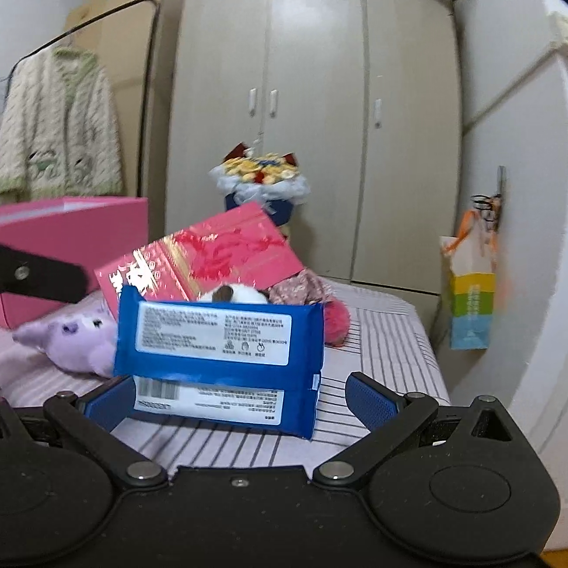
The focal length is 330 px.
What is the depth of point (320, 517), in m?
0.043
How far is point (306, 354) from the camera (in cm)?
18.5
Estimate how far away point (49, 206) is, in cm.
49.6
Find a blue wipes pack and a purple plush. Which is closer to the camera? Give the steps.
Blue wipes pack: at (232, 363), depth ≈ 18.3 cm
Purple plush: at (79, 344), depth ≈ 21.1 cm
Comparison: 18.3 < 21.1
Closer to the camera: blue wipes pack
